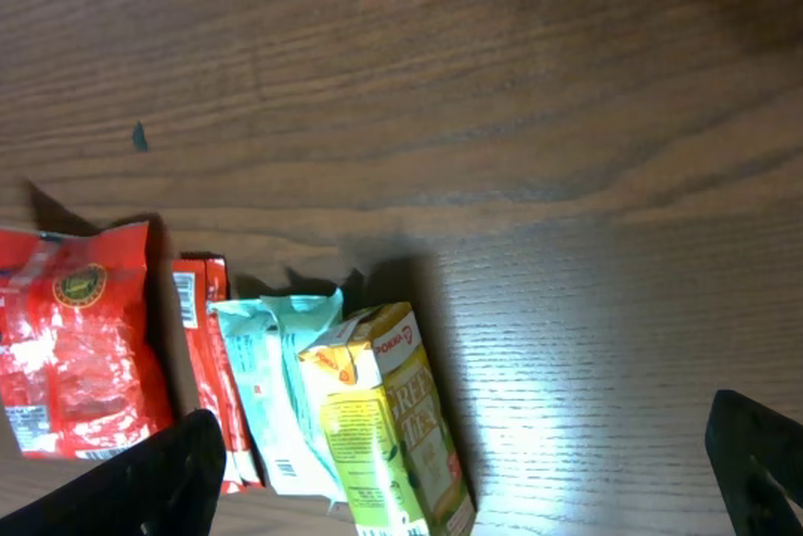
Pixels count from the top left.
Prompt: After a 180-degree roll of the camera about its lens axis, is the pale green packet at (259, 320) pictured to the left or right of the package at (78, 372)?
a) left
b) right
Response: a

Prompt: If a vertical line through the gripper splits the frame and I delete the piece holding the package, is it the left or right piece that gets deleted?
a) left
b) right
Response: a

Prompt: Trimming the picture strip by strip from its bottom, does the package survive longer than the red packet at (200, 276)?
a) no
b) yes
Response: a

